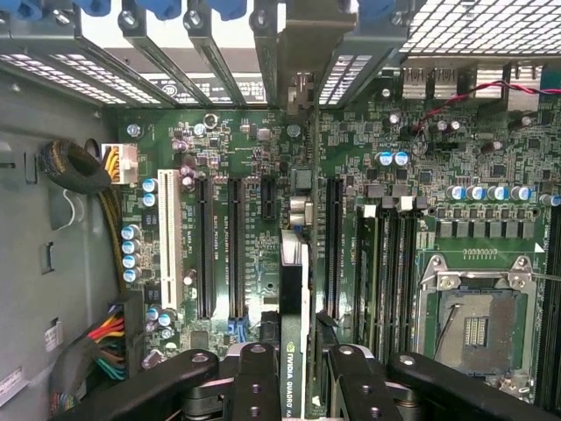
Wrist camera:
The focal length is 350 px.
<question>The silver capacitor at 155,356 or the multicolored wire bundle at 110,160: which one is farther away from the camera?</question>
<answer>the silver capacitor</answer>
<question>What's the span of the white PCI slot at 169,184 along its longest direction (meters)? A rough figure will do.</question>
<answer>0.08m</answer>
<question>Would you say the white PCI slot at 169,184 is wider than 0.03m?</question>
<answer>no</answer>
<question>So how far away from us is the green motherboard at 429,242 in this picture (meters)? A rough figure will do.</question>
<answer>0.22m</answer>
